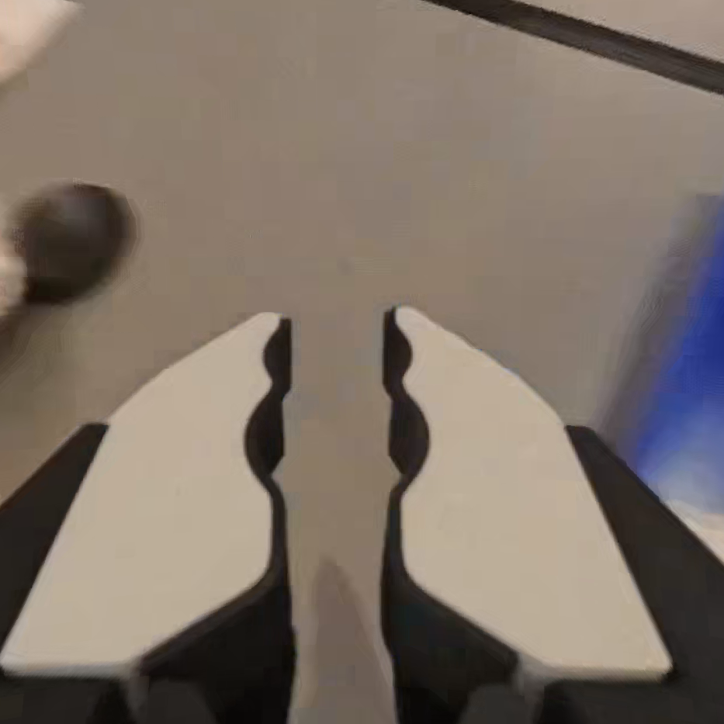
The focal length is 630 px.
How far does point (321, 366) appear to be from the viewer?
334 millimetres

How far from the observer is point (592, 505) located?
8.2 cm

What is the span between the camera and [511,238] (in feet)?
1.138

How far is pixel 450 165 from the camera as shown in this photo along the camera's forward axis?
0.374 metres

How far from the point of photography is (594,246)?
1.103ft

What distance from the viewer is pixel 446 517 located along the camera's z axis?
7.9 cm

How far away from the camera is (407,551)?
0.245 feet

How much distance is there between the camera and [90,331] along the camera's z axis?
369 millimetres

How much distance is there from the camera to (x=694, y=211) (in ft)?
1.098
